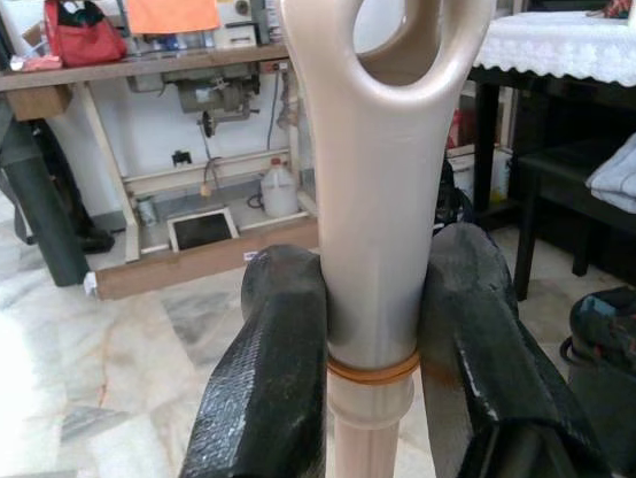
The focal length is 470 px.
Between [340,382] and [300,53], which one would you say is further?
[340,382]

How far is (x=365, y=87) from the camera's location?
0.06 metres

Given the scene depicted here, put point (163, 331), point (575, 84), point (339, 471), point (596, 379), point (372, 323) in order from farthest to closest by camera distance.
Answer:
point (163, 331) > point (575, 84) > point (596, 379) > point (339, 471) > point (372, 323)

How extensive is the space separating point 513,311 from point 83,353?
4.784 feet

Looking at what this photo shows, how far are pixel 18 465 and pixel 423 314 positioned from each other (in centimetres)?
124.4

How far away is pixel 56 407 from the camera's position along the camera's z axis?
1165 millimetres

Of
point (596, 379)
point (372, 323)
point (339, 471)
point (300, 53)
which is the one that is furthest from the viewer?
point (596, 379)

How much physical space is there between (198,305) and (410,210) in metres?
1.47

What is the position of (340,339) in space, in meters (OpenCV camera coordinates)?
(0.005, 0.020, 0.093)

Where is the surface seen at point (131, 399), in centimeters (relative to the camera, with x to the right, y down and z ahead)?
(-45.6, 39.3, 116.2)

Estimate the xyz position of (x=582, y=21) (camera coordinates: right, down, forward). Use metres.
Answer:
(0.631, -0.520, 1.093)

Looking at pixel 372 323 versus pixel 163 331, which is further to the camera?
pixel 163 331

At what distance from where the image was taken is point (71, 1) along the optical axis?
4.550 ft

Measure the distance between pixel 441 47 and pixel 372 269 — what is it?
0.121 ft

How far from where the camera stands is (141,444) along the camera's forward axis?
41.08 inches

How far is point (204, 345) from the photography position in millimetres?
1309

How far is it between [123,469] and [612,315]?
1040mm

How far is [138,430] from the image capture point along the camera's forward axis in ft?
3.54

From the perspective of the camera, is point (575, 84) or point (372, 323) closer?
point (372, 323)

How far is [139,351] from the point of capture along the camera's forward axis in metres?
1.32

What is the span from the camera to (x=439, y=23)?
0.07 metres

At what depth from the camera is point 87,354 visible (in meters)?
1.33

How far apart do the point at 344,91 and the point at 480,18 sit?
26mm
